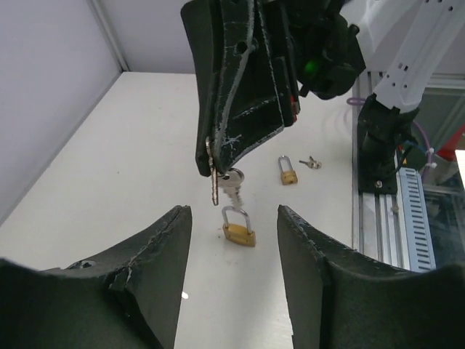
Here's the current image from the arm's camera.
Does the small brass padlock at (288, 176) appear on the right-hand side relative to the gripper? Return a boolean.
true

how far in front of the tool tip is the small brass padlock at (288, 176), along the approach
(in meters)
0.292 meters forward.

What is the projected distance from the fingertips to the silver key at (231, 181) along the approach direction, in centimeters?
Around 3.6 centimeters to go.

